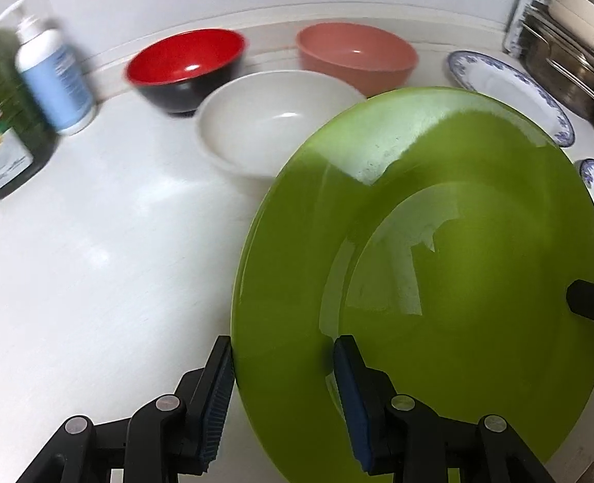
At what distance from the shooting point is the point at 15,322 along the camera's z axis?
0.171 m

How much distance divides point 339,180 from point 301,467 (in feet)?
0.348

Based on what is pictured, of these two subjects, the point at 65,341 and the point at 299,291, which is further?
the point at 65,341

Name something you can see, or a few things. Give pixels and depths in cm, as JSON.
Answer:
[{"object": "white bowl", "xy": [273, 125], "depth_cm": 25.3}, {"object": "red-and-black bowl", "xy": [188, 65], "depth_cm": 28.1}, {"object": "white pump bottle", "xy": [52, 73], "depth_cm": 20.7}, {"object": "pink bowl", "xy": [356, 52], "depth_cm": 31.1}, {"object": "large green plate", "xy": [423, 284], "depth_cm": 12.7}]

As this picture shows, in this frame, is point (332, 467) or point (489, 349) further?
point (489, 349)

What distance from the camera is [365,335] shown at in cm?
12.0

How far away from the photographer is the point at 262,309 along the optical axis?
0.357ft

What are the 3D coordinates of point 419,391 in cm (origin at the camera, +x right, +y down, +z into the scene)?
(5.2, 6.2, 11.5)

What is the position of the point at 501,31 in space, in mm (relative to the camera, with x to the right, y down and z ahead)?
(378, -394, 394)

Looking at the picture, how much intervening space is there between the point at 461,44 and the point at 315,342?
0.547 m

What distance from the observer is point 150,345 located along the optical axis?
0.172 metres

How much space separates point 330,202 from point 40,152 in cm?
31.9

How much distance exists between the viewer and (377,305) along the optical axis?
12.4 centimetres

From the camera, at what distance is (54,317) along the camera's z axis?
176 mm

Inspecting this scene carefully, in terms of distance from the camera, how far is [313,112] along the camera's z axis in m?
0.245

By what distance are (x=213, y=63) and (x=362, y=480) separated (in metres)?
0.350

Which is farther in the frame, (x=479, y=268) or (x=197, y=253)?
(x=197, y=253)

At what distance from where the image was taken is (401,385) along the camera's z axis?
0.115 meters
